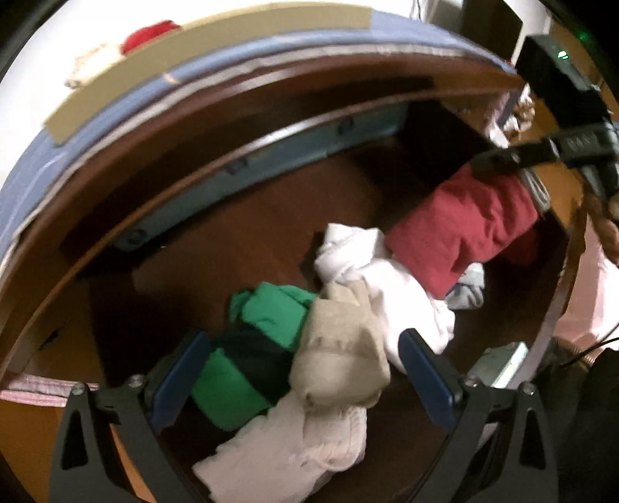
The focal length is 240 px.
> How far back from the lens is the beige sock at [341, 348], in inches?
About 4.9 in.
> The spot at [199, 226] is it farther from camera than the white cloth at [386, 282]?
Yes.
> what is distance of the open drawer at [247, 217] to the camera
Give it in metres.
About 0.238 m.
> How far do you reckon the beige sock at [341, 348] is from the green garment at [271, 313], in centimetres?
About 5.4 cm.
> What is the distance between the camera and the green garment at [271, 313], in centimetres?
About 15.5 cm.
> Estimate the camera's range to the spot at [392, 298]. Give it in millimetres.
About 149 mm.
